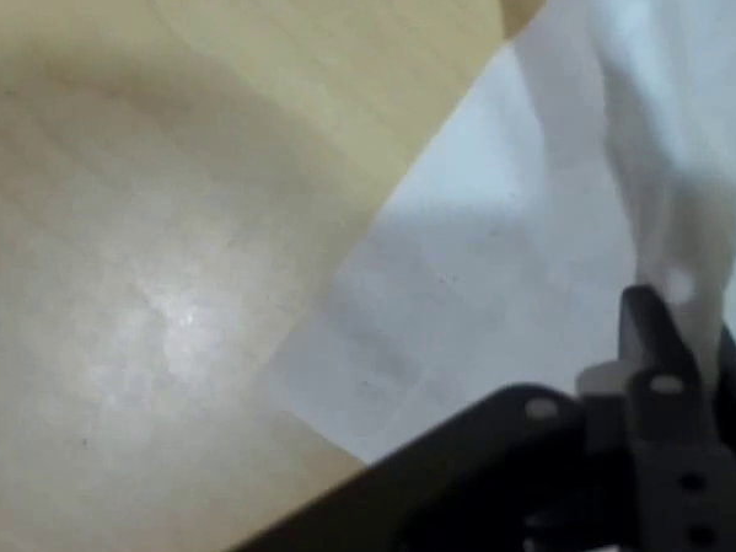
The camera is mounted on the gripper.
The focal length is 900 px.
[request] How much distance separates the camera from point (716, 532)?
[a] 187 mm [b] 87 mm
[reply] [b] 87 mm
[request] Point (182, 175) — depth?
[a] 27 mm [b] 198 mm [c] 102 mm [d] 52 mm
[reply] [b] 198 mm
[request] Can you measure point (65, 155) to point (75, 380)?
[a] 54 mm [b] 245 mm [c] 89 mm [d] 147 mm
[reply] [a] 54 mm
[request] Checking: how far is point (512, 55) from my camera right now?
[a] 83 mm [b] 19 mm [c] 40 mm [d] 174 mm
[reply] [d] 174 mm
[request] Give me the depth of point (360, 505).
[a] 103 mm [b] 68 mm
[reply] [a] 103 mm
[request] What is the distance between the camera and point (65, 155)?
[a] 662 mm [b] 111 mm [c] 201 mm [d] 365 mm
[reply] [c] 201 mm
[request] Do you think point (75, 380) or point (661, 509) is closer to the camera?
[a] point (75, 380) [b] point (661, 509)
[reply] [b] point (661, 509)
